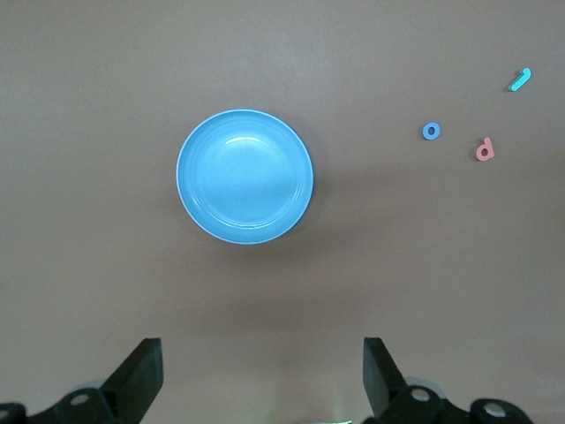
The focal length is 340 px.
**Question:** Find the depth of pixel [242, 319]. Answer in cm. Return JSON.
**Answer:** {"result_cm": 58.1}

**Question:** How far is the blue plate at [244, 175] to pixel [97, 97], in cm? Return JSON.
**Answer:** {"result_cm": 23.7}

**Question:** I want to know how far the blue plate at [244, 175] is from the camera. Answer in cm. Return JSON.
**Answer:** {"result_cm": 51.3}

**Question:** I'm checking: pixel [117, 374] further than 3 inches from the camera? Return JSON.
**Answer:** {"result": true}

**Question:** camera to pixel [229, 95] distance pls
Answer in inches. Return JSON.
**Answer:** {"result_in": 19.2}

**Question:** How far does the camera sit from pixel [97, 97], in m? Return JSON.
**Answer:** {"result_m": 0.486}

